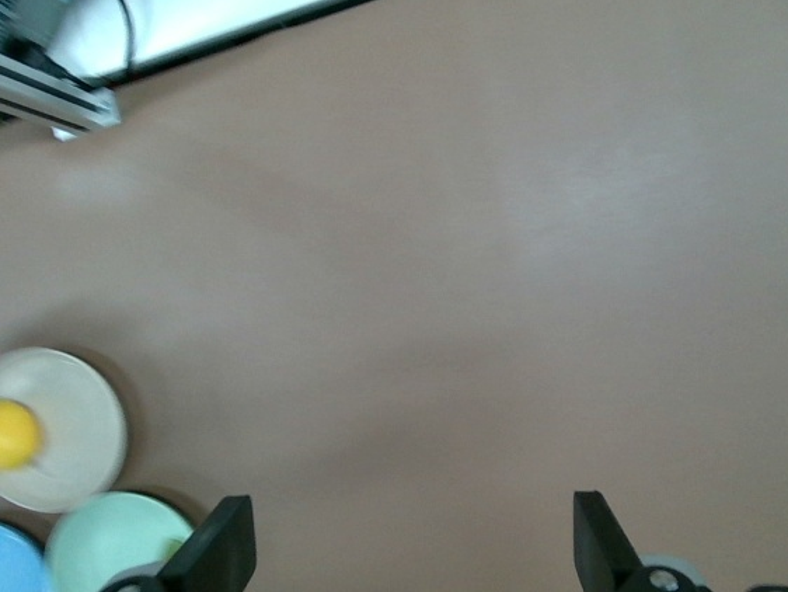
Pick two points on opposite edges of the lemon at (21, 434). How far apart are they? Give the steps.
True span ≈ 7.4 cm
Edges: (21, 404), (21, 466)
Span in the image = 466 − 404 = 62 px
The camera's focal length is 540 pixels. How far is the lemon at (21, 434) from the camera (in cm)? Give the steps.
Distance = focal length × true span / span in the image = 540 × 7.4 / 62 = 64.5 cm
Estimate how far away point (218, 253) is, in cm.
63.6
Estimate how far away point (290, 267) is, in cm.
62.9
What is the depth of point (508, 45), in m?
0.589
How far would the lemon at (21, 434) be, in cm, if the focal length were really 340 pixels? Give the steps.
Distance = focal length × true span / span in the image = 340 × 7.4 / 62 = 40.6 cm
